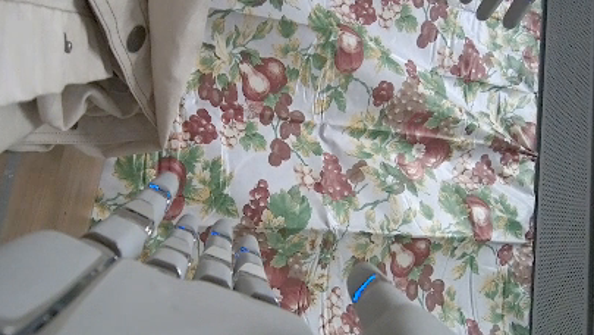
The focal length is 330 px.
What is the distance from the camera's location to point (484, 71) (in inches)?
29.93

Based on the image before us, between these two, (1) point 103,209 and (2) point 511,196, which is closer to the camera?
(1) point 103,209

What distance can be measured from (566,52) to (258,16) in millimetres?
1384

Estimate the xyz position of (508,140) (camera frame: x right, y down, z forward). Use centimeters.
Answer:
(44.8, -4.9, 74.9)

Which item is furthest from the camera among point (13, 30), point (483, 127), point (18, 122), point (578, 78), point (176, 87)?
point (578, 78)

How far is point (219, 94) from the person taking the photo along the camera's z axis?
0.58m

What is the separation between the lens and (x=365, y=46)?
2.131 feet

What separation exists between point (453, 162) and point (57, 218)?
2.349 ft

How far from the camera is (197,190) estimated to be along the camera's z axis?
51.5 centimetres

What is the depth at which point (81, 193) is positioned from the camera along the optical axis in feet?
1.34

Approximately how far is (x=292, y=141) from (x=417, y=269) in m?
0.34

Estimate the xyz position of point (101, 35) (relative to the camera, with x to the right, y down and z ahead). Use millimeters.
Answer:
(-123, -76, 204)

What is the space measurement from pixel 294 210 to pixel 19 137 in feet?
1.35

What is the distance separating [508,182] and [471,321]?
288 mm

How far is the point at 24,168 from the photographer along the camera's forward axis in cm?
25.8

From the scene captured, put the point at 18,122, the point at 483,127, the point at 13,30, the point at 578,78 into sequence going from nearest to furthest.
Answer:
the point at 13,30 < the point at 18,122 < the point at 483,127 < the point at 578,78

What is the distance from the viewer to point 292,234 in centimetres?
55.3

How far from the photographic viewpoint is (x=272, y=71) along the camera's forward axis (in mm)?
614

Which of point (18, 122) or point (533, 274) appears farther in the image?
point (533, 274)

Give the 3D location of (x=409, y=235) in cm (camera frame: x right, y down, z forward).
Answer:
(20.9, 12.1, 62.1)

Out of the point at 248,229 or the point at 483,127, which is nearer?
the point at 248,229

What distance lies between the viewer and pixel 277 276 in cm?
55.7

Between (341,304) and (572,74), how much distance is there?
135.6cm
